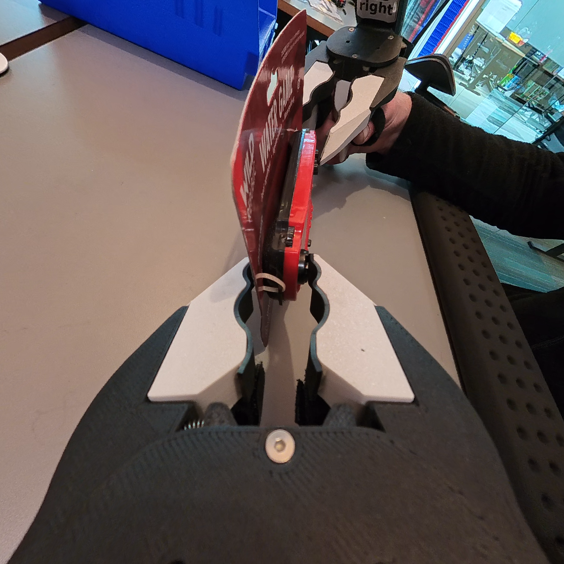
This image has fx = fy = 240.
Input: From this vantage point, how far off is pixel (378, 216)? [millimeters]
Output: I'd say 320mm.
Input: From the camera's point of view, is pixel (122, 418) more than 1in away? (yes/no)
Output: Yes
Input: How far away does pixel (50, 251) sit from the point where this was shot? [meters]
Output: Pixel (50, 251) sits about 0.165m away.
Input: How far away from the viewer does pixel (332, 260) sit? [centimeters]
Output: It's 25.2cm away.
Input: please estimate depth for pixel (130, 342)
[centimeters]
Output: About 15.4cm.
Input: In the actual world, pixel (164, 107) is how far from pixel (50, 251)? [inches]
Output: Straight line: 8.7in.
